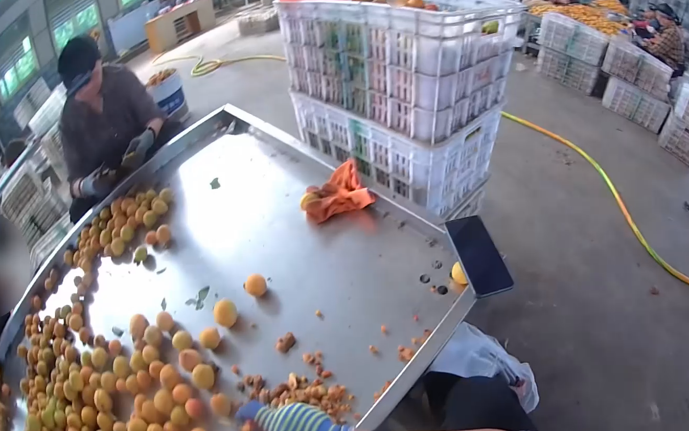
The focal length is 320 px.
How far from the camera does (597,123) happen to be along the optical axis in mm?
1366

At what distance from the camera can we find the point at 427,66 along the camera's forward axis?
1.582 feet

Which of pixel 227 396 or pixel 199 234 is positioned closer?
pixel 227 396

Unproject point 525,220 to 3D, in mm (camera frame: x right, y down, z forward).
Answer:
(664, 10, 1059)

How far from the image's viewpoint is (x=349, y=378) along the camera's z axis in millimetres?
467

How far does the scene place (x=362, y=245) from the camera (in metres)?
0.635

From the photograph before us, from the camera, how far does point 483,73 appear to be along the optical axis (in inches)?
22.07

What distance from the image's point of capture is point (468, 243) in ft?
1.715

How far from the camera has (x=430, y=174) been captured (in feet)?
2.103

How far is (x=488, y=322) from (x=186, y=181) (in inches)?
38.61

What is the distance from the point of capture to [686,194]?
2.854 ft

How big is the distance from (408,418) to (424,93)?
72.7 cm

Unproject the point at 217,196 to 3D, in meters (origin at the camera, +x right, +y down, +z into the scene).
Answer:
(-0.326, -0.051, 0.776)

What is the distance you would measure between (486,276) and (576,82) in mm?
1941

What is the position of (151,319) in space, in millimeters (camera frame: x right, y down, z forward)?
(-425, 203, 574)

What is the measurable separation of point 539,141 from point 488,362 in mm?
1162

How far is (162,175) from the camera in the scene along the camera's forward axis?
0.880 m

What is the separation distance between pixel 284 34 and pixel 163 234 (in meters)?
0.553

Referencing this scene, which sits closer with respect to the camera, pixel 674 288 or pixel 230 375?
pixel 230 375

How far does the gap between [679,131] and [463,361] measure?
1.724 meters
